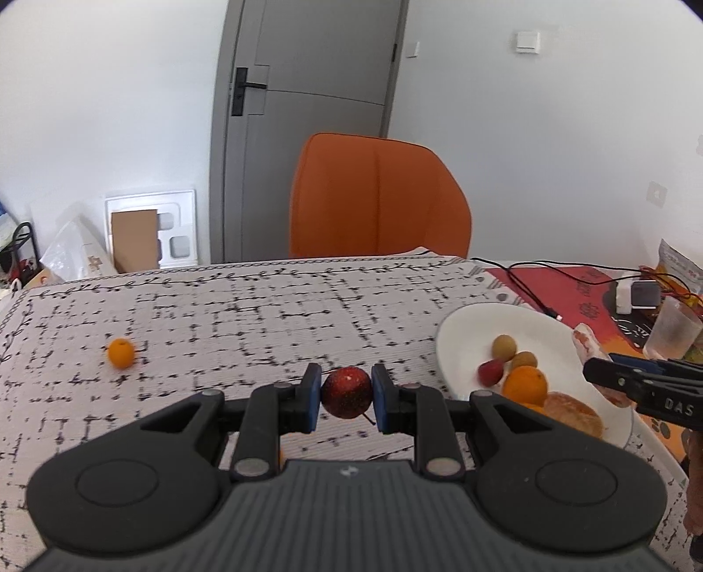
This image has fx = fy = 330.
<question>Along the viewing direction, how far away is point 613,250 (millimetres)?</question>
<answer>around 641 mm</answer>
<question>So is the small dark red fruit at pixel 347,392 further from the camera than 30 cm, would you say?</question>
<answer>nope</answer>
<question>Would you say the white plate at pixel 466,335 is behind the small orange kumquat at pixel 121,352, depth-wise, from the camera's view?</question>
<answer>yep</answer>
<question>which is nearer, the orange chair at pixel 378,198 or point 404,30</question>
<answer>the orange chair at pixel 378,198</answer>
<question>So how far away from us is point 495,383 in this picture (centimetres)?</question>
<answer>around 25 cm</answer>
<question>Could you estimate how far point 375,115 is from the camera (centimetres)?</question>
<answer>around 151 cm</answer>
